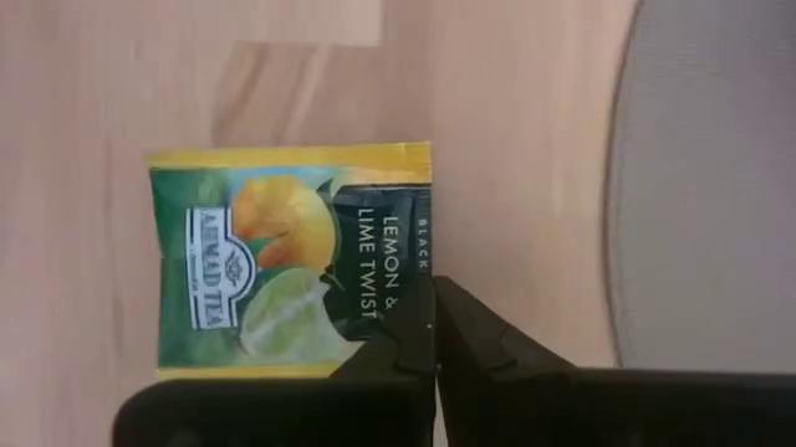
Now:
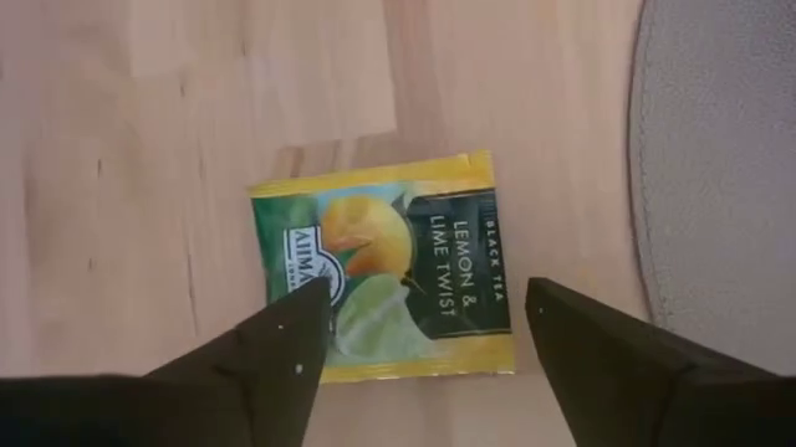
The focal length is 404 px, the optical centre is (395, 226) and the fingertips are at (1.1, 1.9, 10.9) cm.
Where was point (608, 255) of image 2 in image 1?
[582, 214]
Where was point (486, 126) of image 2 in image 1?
[468, 68]
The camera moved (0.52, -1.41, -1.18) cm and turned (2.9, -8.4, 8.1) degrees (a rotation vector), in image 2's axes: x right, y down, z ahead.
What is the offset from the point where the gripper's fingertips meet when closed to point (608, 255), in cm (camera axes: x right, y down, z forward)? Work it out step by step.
Same point in image 1: (582, 214)
Lens distortion: small
With the camera's turn undone = (582, 214) rotated by (-2.9, 8.4, -8.1) degrees = (657, 201)
Disparity in y = 201 − 255 = -54 px
Pixels from centre = 201 − 226 = -25 px
Depth = (focal length × move down − pixels from centre × move ahead) / disparity = (404 × (-1.41) − (-25) × (-1.18)) / (-54) = (-569.64 − 29.5) / (-54) = -599.14 / (-54) = 11.1 cm
Right of the camera = (x − centre x) × depth / focal length = (608 − 395) × 11.1 / 404 = 5.9 cm
Down from the camera = (y − centre y) × depth / focal length = (255 − 226) × 11.1 / 404 = 0.8 cm
From the fingertips = (right, down, depth) − fingertips = (5.9, 0.8, 11.1) − (1.1, 1.9, 10.9) = (4.8, -1.1, 0.2) cm
Would the fingertips close on that exact spot? maybe
